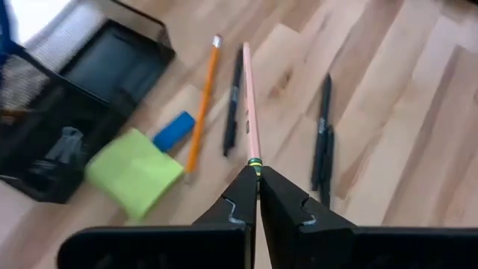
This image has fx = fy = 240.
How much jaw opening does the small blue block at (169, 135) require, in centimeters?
Around 2.2 centimeters

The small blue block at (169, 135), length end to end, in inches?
Around 1.9 inches

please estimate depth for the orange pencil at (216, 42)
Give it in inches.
Around 12.2 inches

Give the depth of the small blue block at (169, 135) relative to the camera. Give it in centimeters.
Around 26.2 centimeters

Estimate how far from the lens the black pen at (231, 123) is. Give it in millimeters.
Around 274 millimeters

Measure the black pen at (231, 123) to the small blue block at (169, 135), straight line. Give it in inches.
Around 2.7 inches

